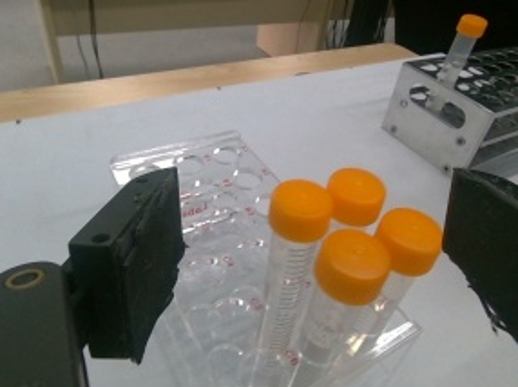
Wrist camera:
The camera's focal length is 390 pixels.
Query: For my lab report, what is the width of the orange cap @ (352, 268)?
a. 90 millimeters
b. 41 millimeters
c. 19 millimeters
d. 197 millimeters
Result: c
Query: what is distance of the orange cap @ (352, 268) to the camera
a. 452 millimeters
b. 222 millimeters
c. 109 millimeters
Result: c
